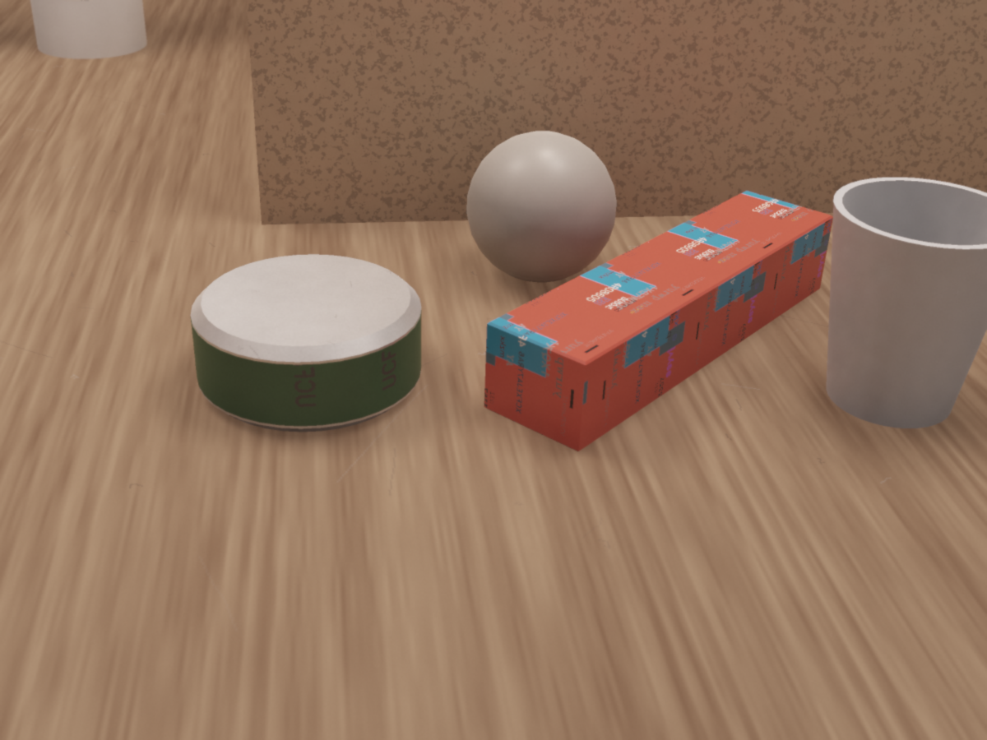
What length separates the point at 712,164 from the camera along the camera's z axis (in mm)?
608

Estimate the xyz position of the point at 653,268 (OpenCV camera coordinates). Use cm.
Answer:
(6.3, -4.0, 47.3)

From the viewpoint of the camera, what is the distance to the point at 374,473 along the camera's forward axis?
408 millimetres

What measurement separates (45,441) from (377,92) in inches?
9.39

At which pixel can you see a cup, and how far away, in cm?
[905,298], 41.3 cm

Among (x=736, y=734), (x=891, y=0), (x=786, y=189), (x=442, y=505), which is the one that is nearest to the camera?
(x=736, y=734)

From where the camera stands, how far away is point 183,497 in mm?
392

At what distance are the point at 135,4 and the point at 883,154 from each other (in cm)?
53.1

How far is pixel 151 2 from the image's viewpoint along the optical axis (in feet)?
3.248

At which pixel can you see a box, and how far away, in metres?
(651,317), 0.436 metres

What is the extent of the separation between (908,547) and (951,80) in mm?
315

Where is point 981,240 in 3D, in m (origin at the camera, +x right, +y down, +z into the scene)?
(0.181, -0.048, 0.444)

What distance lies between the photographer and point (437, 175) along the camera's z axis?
0.591 m

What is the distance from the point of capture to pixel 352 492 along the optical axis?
39.7 cm

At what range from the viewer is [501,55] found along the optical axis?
0.566 metres

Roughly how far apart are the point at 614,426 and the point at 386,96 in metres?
0.221

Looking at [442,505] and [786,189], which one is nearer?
[442,505]

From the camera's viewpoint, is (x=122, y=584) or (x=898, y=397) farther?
(x=898, y=397)

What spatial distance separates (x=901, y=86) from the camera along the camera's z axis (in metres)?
0.600
